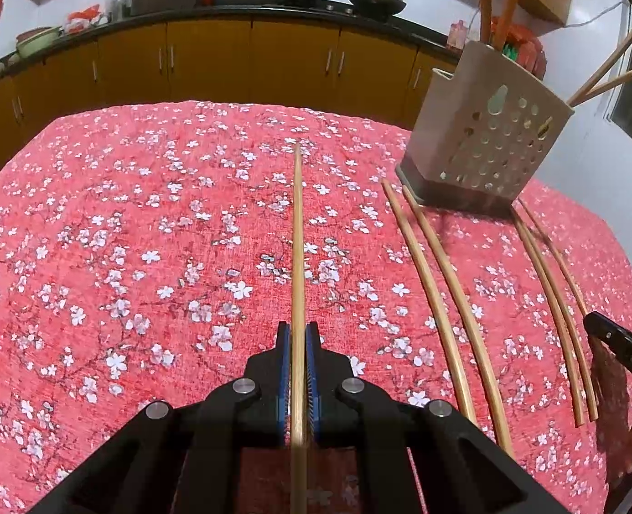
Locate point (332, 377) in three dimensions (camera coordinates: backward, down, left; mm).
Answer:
(-81, 37, -5)

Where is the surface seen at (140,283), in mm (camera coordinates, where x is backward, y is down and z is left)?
(-128, 14, 93)

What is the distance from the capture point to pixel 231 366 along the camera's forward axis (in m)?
0.114

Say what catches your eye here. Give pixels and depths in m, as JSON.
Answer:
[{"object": "long wooden chopstick", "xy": [297, 238], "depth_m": 0.166}, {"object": "beige perforated utensil holder", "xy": [488, 147], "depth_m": 0.182}]

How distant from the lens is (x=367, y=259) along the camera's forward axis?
0.171 metres

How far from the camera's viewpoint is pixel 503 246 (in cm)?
21.5

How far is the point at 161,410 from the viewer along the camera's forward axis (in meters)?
0.058

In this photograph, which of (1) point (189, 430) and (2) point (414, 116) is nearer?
(1) point (189, 430)

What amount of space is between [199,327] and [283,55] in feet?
4.144

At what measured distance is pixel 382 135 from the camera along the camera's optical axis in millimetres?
298

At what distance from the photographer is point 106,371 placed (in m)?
0.095

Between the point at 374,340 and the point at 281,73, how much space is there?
1.276 m

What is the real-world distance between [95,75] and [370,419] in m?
1.607

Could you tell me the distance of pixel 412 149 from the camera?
22.4cm

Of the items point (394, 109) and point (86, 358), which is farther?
point (394, 109)

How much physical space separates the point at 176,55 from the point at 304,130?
3.772 ft

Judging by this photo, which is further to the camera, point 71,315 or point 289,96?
point 289,96

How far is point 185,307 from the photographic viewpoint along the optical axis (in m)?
0.127
